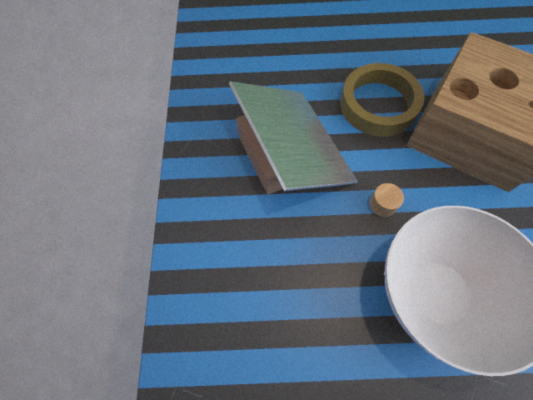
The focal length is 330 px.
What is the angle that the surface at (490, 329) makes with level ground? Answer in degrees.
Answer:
45 deg
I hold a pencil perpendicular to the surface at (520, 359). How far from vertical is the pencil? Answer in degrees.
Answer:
78 deg
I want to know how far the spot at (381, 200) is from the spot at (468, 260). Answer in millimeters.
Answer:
105 millimetres
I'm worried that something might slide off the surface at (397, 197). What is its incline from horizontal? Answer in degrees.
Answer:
0 deg
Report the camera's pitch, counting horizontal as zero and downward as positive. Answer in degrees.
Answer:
66 deg
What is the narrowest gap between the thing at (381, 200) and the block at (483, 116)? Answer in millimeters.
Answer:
73 millimetres
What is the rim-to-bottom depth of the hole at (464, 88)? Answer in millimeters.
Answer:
18 millimetres
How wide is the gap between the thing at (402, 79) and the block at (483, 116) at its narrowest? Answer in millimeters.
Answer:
5 millimetres
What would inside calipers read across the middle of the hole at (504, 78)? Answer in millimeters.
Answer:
30 millimetres
